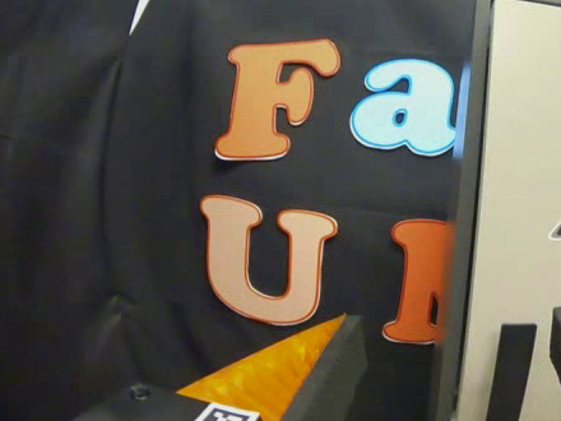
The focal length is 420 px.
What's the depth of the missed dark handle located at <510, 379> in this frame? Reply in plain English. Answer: The missed dark handle located at <510, 379> sits about 0.317 m away.
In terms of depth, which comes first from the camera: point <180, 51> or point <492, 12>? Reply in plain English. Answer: Looks like point <492, 12>.
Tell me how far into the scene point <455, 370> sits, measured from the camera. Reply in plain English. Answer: Around 0.343 m.
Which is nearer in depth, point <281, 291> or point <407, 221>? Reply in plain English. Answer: Point <407, 221>.
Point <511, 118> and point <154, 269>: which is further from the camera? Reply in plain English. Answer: Point <154, 269> is more distant.
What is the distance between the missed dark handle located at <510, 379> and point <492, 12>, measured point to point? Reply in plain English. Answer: 0.425 m or so.
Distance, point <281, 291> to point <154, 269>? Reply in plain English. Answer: approx 0.334 m
